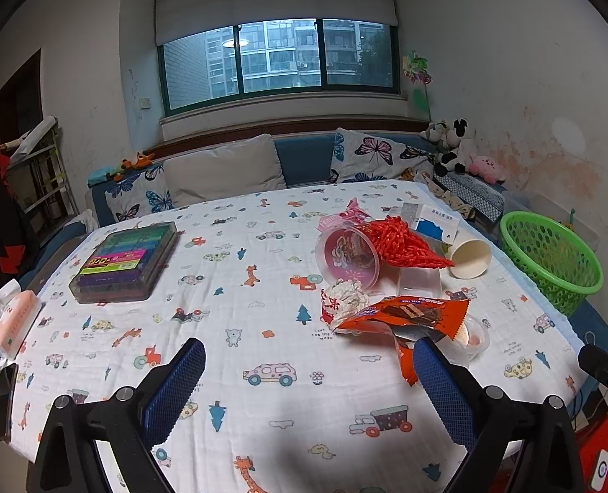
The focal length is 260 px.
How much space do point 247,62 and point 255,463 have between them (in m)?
2.371

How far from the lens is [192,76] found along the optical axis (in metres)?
1.690

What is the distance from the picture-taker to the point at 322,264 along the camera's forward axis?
0.356 metres

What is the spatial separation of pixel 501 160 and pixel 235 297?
1.469 meters

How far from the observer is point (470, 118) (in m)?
1.189

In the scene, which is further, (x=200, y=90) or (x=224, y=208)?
(x=200, y=90)

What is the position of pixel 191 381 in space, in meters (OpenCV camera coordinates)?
(-0.047, 0.055, 0.089)

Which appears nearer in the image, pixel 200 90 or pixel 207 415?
pixel 207 415

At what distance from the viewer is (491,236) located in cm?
97.8

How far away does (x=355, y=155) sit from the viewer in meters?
1.271

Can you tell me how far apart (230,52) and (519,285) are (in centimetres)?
237.2

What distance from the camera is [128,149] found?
1.276 meters

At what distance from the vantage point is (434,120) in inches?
60.64

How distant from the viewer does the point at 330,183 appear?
1349 mm

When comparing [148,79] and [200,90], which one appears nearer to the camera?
[148,79]

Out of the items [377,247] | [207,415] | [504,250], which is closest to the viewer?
[207,415]

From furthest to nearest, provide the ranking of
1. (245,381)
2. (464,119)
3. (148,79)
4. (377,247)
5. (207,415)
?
(148,79)
(464,119)
(377,247)
(245,381)
(207,415)

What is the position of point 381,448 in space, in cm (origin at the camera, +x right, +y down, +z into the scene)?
(6.6, 16.9, 15.9)

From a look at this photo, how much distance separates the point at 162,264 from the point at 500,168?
1522mm

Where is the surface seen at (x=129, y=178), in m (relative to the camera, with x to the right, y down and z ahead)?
(-0.995, -0.410, 1.192)

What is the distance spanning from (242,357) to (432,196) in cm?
60.4

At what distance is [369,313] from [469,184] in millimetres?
1290

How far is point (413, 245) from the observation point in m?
0.288
